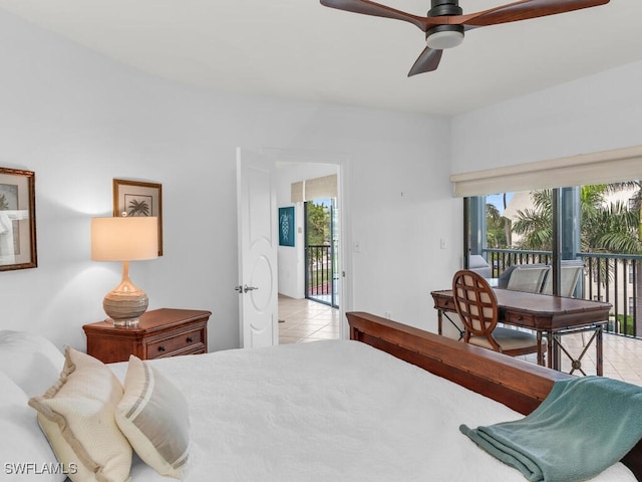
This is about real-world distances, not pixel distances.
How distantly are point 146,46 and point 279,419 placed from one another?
8.59 feet

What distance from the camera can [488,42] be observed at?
310 centimetres

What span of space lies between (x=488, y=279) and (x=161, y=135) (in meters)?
3.96

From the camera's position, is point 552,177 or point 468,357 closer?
point 468,357

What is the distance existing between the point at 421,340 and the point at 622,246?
3.73m

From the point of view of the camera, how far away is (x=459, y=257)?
17.6 ft

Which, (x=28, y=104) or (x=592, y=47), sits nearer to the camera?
(x=28, y=104)

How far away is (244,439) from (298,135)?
340 cm

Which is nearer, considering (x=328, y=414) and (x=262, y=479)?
(x=262, y=479)

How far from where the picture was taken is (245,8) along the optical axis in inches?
101

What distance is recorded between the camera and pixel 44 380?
149 cm

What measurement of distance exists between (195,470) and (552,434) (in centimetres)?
101

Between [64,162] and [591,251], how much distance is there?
16.3 ft

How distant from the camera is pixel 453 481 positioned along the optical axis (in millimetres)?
1177

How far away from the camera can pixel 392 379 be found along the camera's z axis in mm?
1954

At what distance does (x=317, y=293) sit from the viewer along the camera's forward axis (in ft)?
28.2

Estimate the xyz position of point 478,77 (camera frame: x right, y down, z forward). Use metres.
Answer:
(1.30, -1.34, 3.85)

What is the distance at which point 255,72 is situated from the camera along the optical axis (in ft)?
11.9

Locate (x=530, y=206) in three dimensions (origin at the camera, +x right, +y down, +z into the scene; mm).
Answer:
(2223, -368, 4992)

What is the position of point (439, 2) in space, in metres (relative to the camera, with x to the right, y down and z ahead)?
(0.54, -1.09, 2.14)

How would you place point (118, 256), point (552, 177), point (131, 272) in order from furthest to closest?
point (552, 177), point (131, 272), point (118, 256)

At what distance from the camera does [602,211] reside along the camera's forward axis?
15.4 ft

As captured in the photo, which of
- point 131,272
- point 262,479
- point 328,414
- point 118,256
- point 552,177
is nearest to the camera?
point 262,479
